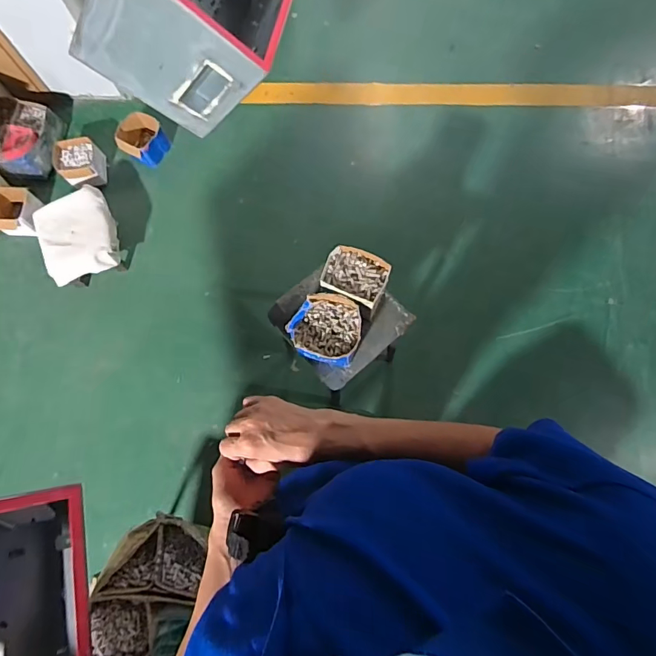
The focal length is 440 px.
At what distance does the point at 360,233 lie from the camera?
5.454 feet

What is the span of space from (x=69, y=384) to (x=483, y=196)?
1.533 metres

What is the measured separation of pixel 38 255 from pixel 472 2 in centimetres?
197.8

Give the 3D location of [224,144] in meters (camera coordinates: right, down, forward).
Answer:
(-0.396, -0.701, 1.683)

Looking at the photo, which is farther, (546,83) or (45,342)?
(546,83)

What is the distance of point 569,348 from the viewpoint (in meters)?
1.449

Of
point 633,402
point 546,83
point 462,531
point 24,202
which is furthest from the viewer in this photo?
point 546,83

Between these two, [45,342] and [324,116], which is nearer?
[45,342]

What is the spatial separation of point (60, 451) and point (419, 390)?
1.155 m

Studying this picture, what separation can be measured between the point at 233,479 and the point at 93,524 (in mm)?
1110

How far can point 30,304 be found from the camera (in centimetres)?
147.1

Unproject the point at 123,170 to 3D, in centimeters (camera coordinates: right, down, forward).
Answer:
(-77.6, -59.9, 167.5)

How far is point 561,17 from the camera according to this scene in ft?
5.804

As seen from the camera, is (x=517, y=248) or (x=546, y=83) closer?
(x=517, y=248)

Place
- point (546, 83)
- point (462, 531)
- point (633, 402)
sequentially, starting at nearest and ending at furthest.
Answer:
point (462, 531)
point (633, 402)
point (546, 83)

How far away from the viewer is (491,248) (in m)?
1.507

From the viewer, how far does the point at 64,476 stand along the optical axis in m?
1.365

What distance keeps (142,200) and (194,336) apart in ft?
1.907

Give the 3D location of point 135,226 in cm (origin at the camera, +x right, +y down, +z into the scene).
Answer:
(-71.2, -37.8, 163.3)

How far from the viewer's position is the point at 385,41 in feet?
6.143

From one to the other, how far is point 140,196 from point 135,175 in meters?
0.087

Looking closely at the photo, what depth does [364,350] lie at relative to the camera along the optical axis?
1061mm

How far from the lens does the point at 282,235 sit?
5.499ft
